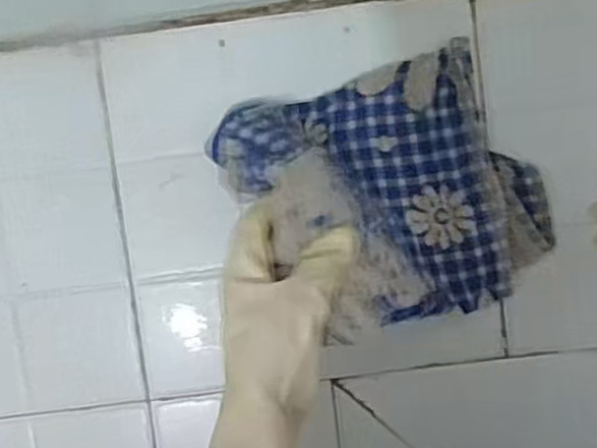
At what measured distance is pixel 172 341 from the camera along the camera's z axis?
23.45 inches

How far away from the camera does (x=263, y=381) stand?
39.9 centimetres

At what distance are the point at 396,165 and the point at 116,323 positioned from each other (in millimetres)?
263

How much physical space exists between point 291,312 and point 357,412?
0.223 metres

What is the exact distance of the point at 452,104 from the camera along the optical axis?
1.859ft

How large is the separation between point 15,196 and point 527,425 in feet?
1.545

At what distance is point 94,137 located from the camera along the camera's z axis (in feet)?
1.890

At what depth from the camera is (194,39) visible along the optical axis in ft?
1.872

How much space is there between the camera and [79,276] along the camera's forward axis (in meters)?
0.584

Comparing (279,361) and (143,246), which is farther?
(143,246)

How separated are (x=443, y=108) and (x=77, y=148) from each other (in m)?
0.295

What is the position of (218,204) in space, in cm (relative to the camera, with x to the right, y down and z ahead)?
(-6.7, -1.6, 59.4)

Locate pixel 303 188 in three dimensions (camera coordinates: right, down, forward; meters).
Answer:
(0.003, -0.022, 0.450)

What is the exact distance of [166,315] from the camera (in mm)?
595

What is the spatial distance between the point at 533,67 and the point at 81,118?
0.370 metres

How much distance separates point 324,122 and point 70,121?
0.677 feet

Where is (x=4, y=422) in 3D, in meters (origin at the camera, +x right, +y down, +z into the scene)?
(-0.247, 0.166, 0.591)

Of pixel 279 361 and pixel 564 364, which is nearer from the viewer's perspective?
pixel 279 361

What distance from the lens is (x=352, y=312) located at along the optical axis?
0.446m

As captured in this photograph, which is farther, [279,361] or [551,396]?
[551,396]

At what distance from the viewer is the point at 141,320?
592 millimetres
